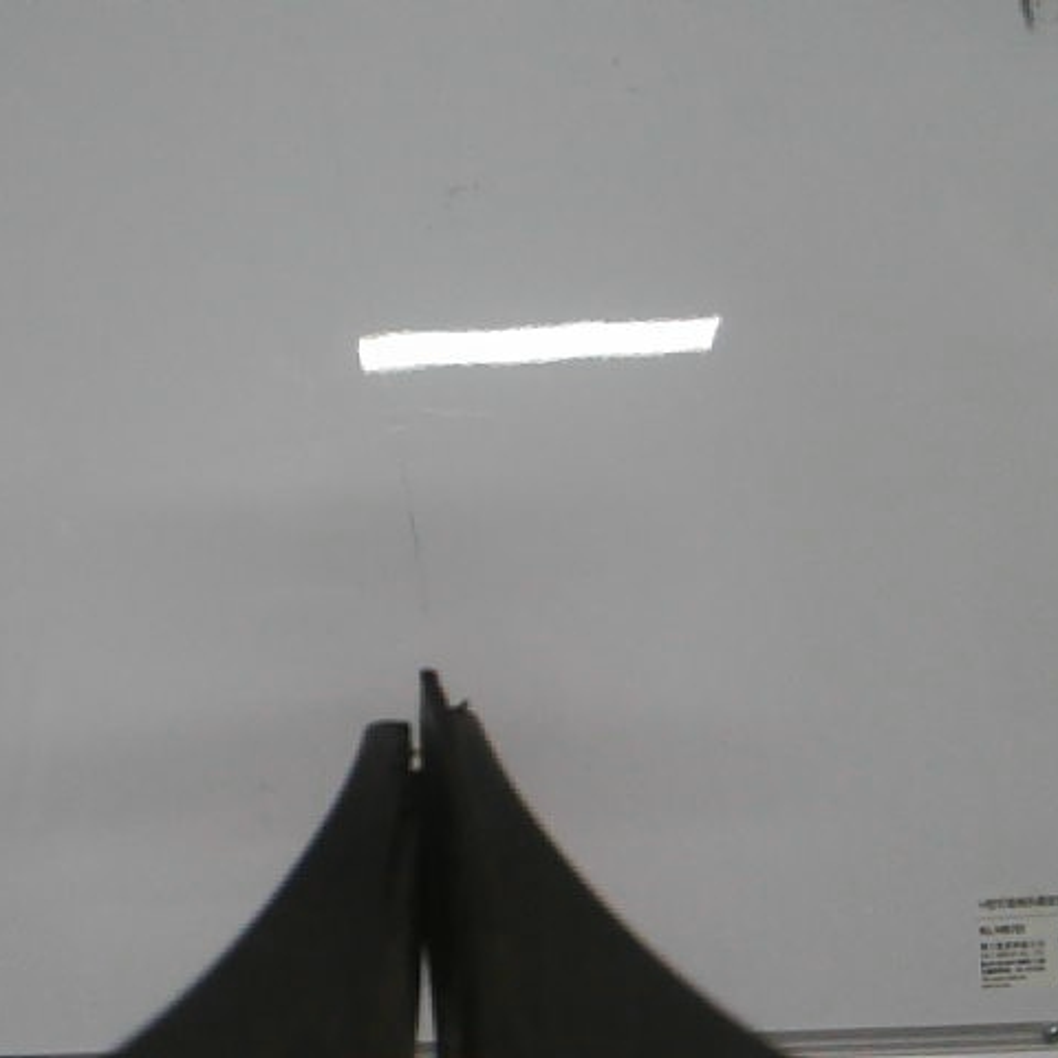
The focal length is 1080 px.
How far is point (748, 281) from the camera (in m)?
0.308
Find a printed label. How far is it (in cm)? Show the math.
Location: (1045, 926)
Endpoints: (1047, 893), (1050, 985)
Apparent size = √((1050 - 1047)² + (985 - 893)²) = 92 px
Real size ≈ 2.6 cm
Distance = focal length × real size / apparent size = 1080 × 2.6 / 92 = 30.5 cm
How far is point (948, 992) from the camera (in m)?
0.322
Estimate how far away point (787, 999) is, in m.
0.322
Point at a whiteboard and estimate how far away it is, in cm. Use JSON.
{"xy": [40, 618], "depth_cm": 32.5}
